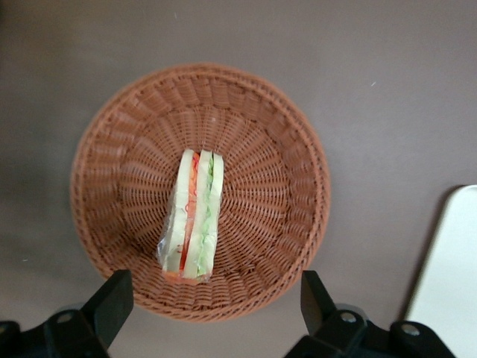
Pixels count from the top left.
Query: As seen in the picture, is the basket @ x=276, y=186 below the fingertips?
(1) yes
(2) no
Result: 2
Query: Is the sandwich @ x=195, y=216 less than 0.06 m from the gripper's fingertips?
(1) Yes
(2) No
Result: 2
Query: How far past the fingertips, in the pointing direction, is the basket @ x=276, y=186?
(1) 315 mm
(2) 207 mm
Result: 2
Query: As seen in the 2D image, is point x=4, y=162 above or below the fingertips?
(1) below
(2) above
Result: 2
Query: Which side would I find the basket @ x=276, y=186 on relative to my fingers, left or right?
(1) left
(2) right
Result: 2
